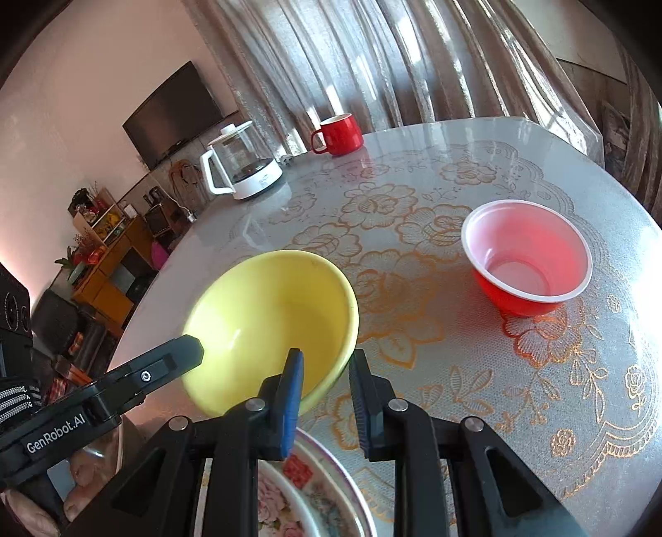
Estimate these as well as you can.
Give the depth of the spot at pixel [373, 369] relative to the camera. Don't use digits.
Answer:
Nineteen centimetres
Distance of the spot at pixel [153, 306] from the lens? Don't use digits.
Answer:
Forty centimetres
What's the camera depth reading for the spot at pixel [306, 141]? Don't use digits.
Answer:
One hundred fifty-seven centimetres
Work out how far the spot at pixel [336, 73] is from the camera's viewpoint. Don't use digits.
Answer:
One hundred fifteen centimetres
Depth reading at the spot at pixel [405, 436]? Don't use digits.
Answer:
Six centimetres
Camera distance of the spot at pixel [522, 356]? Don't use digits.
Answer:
Fourteen centimetres
